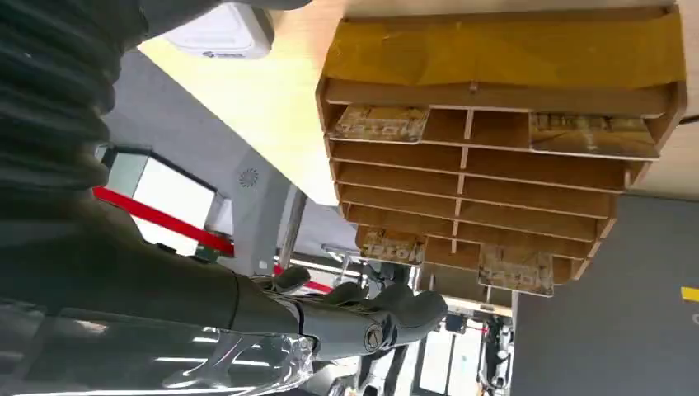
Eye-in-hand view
Q1. Point (522, 73): more than 10 inches from the lens or not?
A1. no

Q2. Point (145, 159): more than 230 inches from the lens or not?
A2. no

Q3. Point (541, 82): more than 20 inches from the lens or not?
A3. no

Q4. Point (320, 275): more than 150 inches from the lens or not?
A4. yes

Q5. Point (250, 248): more than 30 inches from the lens or not?
A5. yes

